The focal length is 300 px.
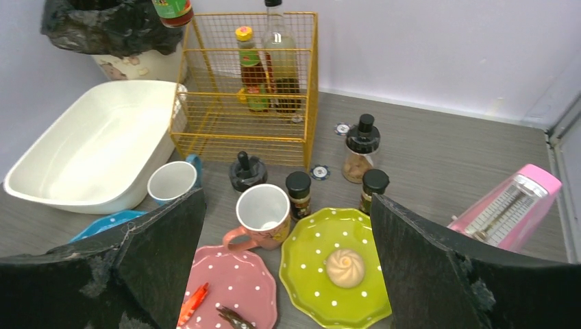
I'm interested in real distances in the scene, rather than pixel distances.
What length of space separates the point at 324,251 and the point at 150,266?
1.400 ft

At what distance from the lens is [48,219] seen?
1.938ft

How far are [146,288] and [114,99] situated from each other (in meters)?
0.814

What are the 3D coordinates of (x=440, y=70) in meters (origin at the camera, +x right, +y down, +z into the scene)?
(0.332, -0.211, 0.657)

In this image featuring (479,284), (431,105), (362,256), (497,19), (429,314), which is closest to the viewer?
(479,284)

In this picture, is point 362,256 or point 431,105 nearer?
point 362,256

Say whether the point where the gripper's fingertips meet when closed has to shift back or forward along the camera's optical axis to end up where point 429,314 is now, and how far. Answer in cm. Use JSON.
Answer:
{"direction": "back", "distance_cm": 6.4}

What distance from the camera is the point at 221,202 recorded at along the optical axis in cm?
58.3

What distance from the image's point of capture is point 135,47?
68.0 cm

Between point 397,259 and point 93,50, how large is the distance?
2.521 feet

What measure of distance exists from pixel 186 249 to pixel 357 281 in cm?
36.9

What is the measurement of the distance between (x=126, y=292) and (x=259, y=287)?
0.415 m

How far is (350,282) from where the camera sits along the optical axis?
0.434 meters

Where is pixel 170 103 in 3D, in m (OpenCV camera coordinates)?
(-0.309, -0.158, 0.748)

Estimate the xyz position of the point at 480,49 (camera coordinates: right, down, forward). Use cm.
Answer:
(38.2, -23.5, 59.5)

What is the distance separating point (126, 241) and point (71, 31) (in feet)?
2.465

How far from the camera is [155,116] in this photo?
29.93 inches

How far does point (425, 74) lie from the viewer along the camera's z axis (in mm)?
676

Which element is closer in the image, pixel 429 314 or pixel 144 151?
pixel 429 314

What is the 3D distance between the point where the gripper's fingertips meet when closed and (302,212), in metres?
0.370

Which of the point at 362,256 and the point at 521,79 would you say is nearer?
the point at 362,256

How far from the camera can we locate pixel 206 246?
0.499 meters

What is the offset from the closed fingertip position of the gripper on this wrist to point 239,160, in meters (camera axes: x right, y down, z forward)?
(-0.081, -0.024, 0.321)

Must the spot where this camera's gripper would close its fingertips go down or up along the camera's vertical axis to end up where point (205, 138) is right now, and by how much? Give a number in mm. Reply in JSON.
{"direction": "up", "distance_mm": 80}

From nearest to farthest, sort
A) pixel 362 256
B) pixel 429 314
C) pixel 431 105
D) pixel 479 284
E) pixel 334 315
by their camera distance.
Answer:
pixel 479 284 → pixel 429 314 → pixel 334 315 → pixel 362 256 → pixel 431 105

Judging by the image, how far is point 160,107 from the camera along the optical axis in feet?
2.493

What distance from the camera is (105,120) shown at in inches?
29.89
